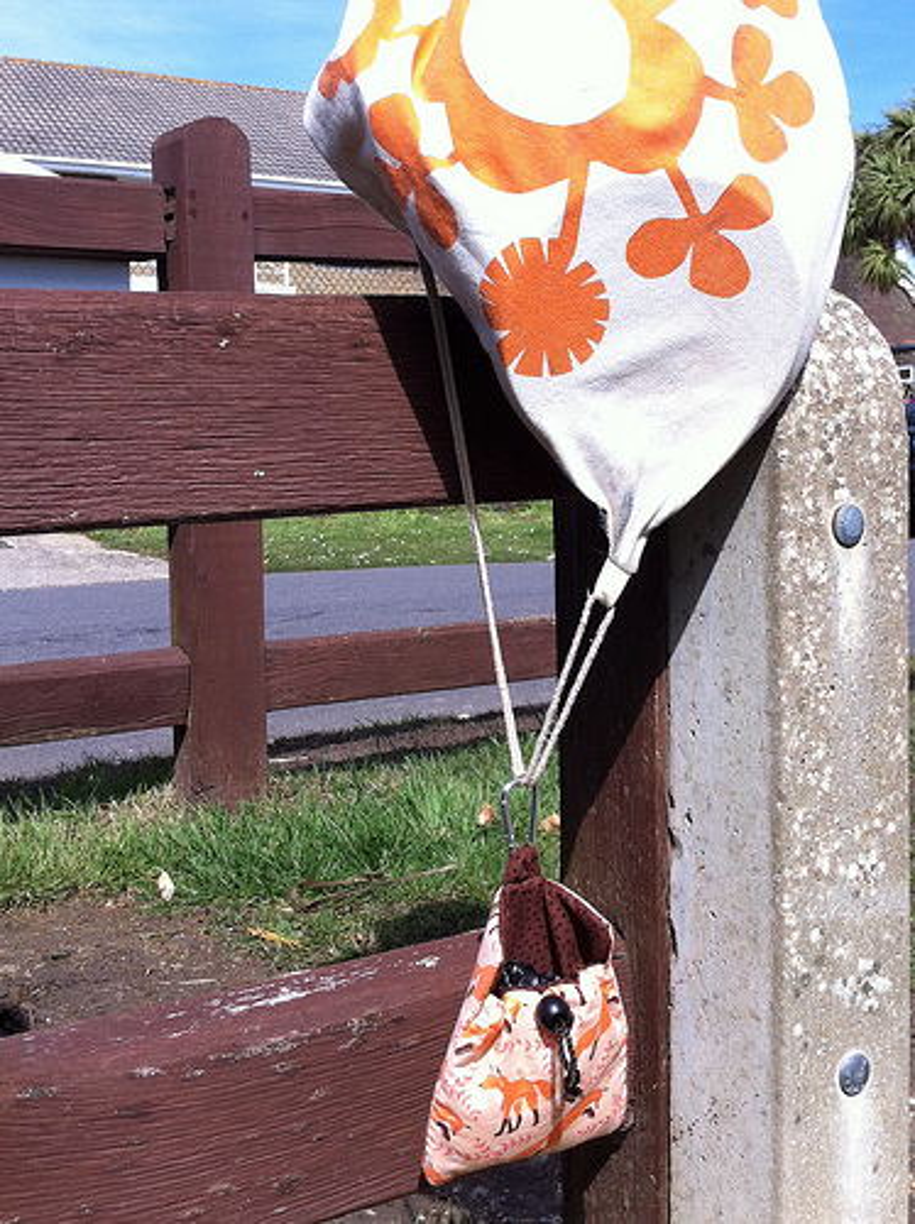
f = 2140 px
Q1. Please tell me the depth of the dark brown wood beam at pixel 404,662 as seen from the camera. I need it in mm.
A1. 2787 millimeters

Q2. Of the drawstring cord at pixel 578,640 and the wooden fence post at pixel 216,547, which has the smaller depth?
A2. the drawstring cord

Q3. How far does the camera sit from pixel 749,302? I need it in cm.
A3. 126.5 centimeters

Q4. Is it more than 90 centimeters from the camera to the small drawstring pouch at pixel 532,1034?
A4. yep

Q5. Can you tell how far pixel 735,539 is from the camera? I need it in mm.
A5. 1349 millimeters

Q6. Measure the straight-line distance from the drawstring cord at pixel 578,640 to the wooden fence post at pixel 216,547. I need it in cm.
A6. 129.9 centimeters

